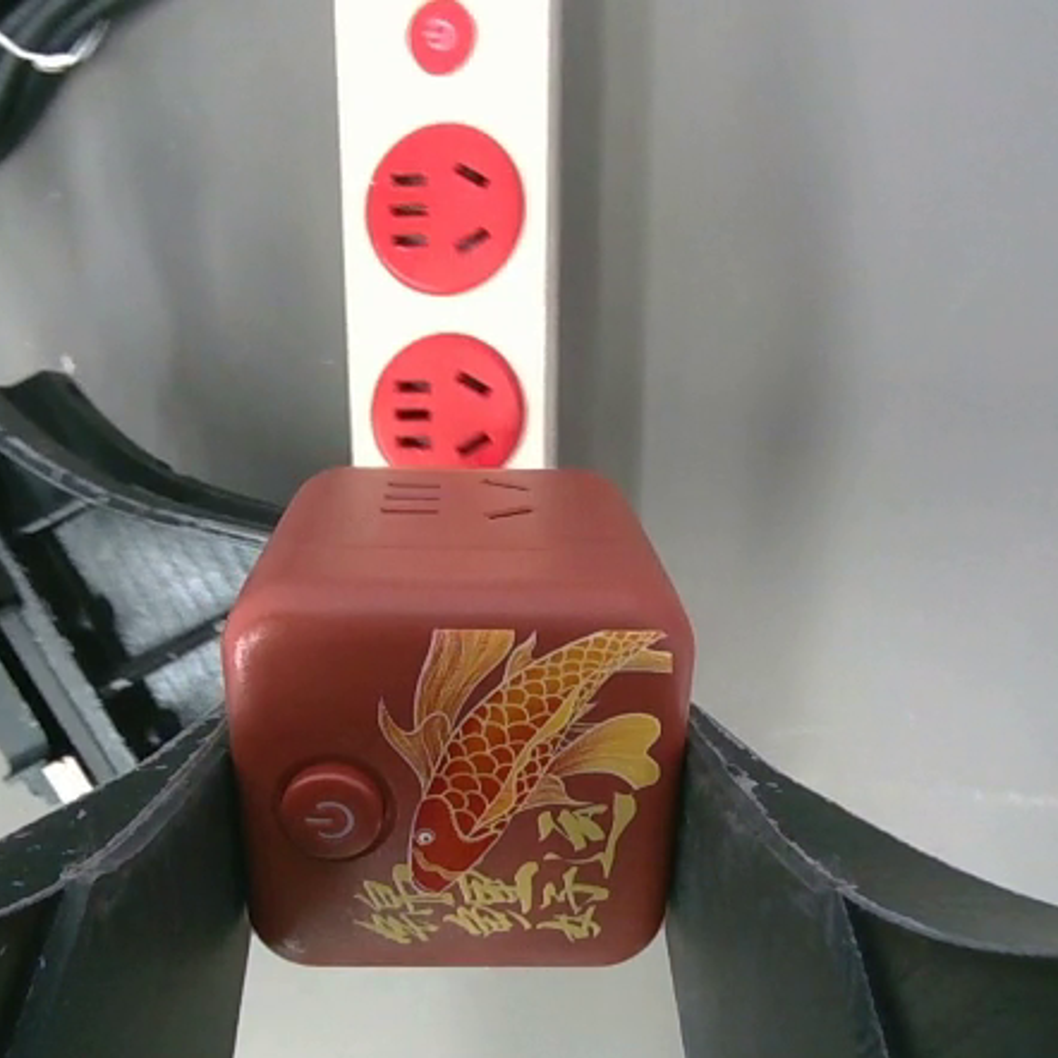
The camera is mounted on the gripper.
Determine whether the dark red cube-shaped plug is narrower than 5 inches.
Yes
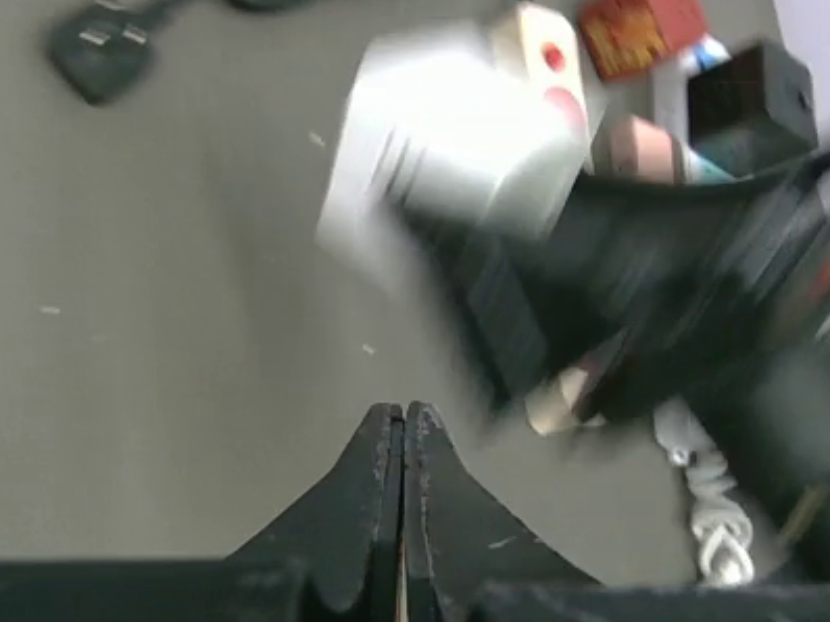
Determine whether the black plug is narrower than 2 inches.
Yes
